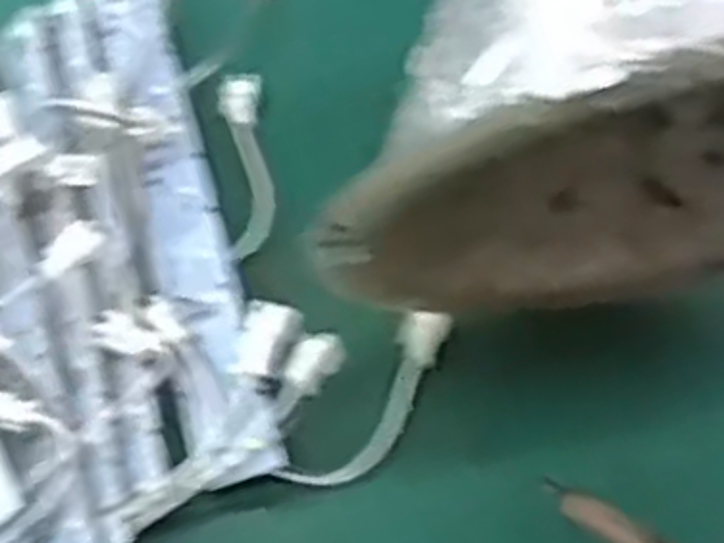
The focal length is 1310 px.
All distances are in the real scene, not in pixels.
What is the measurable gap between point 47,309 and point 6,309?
1.2 cm

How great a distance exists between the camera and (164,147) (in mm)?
422

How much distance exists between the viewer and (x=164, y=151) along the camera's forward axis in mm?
422

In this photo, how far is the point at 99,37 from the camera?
0.439 metres

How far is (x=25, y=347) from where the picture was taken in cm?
37.7

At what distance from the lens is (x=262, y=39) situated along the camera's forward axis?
1.501 feet

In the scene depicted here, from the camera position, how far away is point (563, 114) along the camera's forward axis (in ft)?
0.876

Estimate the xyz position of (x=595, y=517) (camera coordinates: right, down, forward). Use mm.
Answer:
(59, 64, 357)

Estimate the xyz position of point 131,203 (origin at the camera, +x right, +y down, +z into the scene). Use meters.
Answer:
(-0.073, -0.022, 0.409)

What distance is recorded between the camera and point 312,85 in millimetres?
453

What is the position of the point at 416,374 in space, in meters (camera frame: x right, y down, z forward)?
(0.015, 0.031, 0.402)

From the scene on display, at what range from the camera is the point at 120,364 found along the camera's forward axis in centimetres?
37.7

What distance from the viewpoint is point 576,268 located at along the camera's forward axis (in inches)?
16.11

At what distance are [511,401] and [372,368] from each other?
43mm

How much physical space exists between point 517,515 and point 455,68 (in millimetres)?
140

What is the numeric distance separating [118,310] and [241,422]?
0.163 feet
